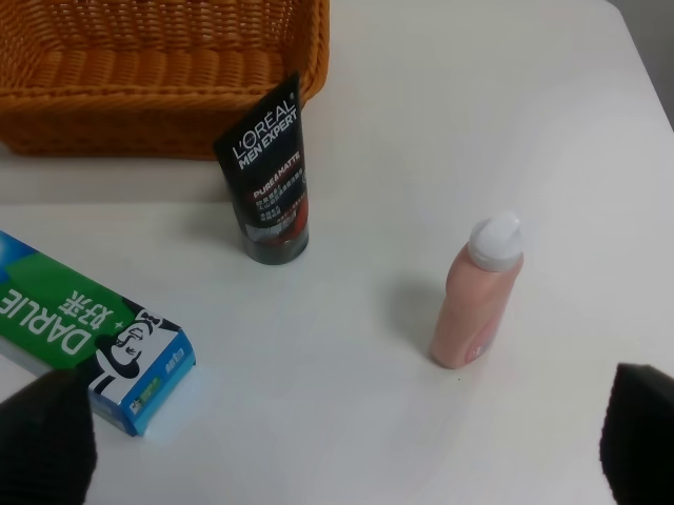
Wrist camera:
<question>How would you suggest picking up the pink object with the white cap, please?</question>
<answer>Grip it gently around the middle of its pink body and lift it straight up.</answer>
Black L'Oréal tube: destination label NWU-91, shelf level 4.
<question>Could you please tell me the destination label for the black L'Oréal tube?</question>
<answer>NWU-91</answer>
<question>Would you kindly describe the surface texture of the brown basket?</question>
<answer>It has a woven, wicker-like texture.</answer>
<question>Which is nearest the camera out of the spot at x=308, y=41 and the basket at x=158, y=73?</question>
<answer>The spot at x=308, y=41.</answer>
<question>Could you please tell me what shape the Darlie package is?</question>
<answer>A long rectangular box</answer>
